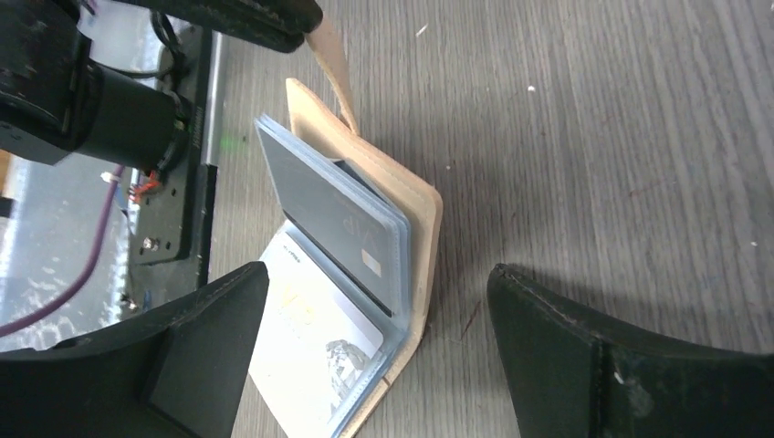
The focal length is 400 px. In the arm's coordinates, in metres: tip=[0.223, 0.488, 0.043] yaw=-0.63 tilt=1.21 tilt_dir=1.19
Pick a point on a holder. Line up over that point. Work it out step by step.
Holder: at (425, 227)
Where the gripper would land: (374, 271)
Error right in the image: about 0.032 m
Error up in the image: about 0.009 m
Image right, in the arm's axes = (cos(yaw), sin(yaw)) = (cos(-0.63), sin(-0.63)) = (0.808, -0.589)
Image up, in the arm's axes = (-sin(yaw), cos(yaw)) = (0.589, 0.808)
Move = error right * image right + error up * image up = 0.032 * (0.808, -0.589) + 0.009 * (0.589, 0.808) = (0.031, -0.012) m
Goal = tip + move = (0.223, 0.488) + (0.031, -0.012) = (0.254, 0.476) m
Length of the move = sqrt(0.031^2 + (-0.012)^2) = 0.033 m
Lined up to begin with (within 0.02 m)? 0.033 >= 0.02, so no
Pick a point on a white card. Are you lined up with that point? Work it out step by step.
White card: at (311, 347)
Where the gripper would land: (374, 271)
Error right in the image: about -0.047 m
Error up in the image: about -0.029 m
Image right, in the arm's axes = (cos(yaw), sin(yaw)) = (cos(-0.63), sin(-0.63)) = (0.808, -0.589)
Image up, in the arm's axes = (-sin(yaw), cos(yaw)) = (0.589, 0.808)
Move = error right * image right + error up * image up = -0.047 * (0.808, -0.589) + (-0.029) * (0.589, 0.808) = (-0.055, 0.004) m
Goal = tip + move = (0.223, 0.488) + (-0.055, 0.004) = (0.168, 0.492) m
Length of the move = sqrt((-0.055)^2 + 0.004^2) = 0.055 m
Lined up (within 0.02 m)? 0.055 >= 0.02, so no
